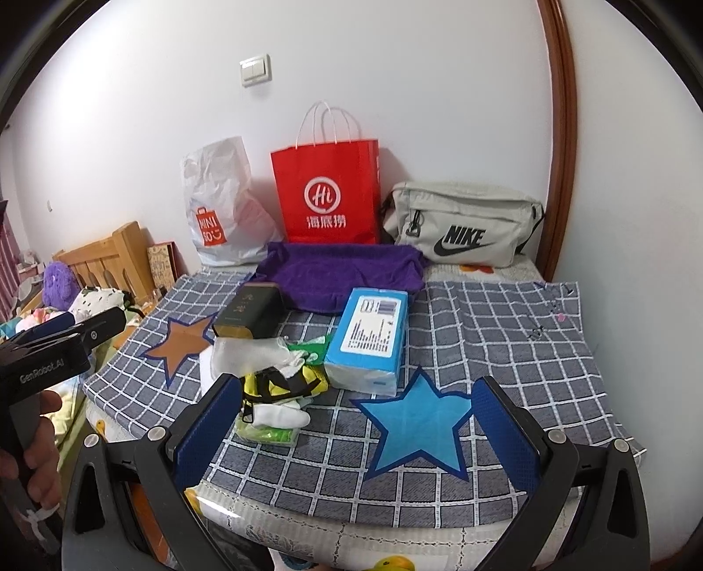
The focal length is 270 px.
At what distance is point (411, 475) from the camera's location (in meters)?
0.24

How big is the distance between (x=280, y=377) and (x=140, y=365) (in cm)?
32.3

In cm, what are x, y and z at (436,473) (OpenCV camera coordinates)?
(8.6, 18.8, 23.8)

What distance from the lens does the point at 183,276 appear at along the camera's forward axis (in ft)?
2.00

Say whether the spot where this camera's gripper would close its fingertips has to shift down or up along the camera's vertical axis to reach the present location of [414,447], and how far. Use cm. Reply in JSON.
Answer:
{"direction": "down", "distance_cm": 13.1}

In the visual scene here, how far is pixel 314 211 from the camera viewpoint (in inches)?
23.75

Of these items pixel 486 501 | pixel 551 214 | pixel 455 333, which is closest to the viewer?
pixel 486 501

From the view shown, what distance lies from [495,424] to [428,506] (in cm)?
21.2

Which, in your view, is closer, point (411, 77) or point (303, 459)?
point (303, 459)

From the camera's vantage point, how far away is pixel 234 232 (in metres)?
0.58

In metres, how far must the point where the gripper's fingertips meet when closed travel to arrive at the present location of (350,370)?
0.20

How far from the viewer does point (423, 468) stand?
0.806 ft

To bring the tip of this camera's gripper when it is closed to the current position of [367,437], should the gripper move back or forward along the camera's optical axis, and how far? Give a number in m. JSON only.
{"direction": "forward", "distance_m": 0.157}

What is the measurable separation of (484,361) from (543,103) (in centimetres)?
67.9

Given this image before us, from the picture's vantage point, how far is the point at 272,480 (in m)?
0.24

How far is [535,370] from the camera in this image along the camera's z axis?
0.33m

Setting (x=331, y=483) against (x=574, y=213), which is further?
(x=574, y=213)

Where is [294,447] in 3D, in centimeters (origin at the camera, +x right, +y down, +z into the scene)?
(-7.4, 17.6, 28.1)

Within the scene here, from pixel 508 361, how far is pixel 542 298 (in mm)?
212

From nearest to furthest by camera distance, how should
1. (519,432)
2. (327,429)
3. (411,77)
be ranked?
(519,432)
(327,429)
(411,77)

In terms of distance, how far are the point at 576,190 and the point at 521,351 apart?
0.49 m

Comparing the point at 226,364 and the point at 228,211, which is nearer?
the point at 226,364

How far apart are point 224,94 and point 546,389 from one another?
3.248 feet

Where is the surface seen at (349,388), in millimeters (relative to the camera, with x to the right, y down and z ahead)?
(-9, 116, 339)

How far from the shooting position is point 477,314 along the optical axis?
0.45 meters

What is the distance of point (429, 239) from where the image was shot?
1.879 feet

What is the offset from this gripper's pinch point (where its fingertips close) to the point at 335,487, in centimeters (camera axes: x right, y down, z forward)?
(-2.5, 16.5, 10.8)
